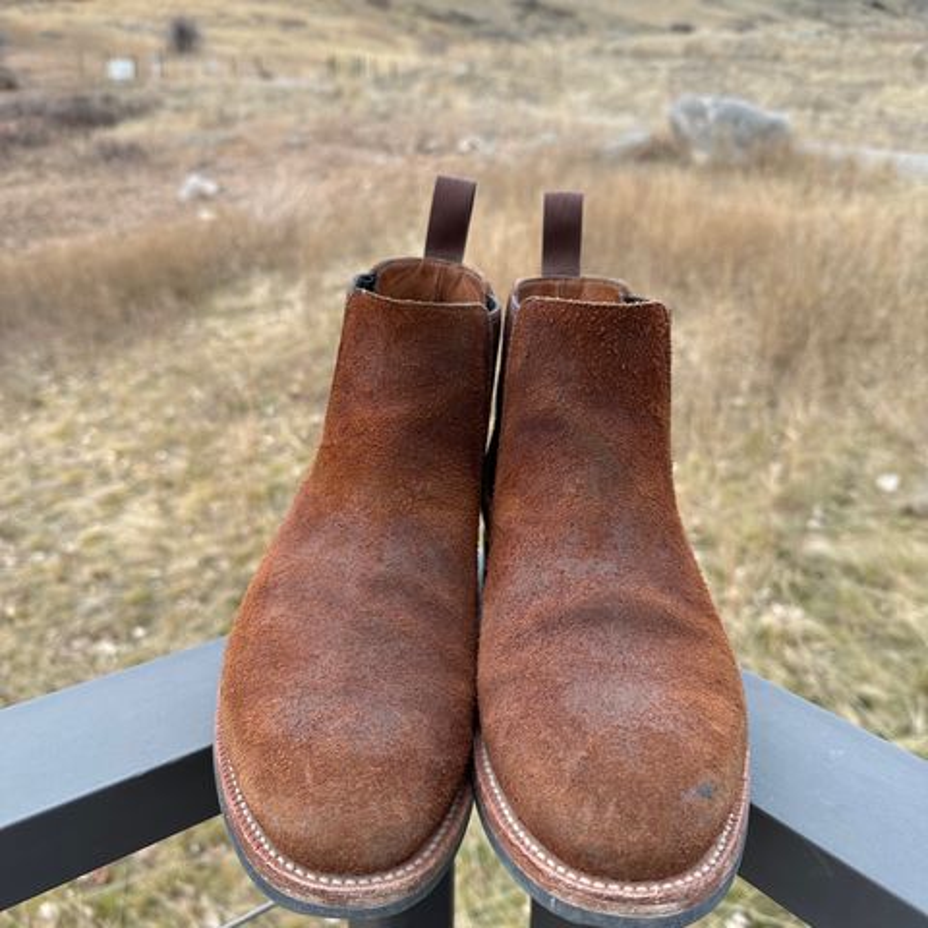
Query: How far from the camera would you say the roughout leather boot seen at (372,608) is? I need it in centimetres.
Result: 59.6
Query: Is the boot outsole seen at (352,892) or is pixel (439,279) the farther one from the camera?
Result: pixel (439,279)
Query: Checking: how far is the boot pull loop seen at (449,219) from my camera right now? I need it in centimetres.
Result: 69.5
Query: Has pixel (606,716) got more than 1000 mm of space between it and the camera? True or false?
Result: False
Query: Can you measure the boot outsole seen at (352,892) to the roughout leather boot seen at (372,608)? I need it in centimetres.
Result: 12.9
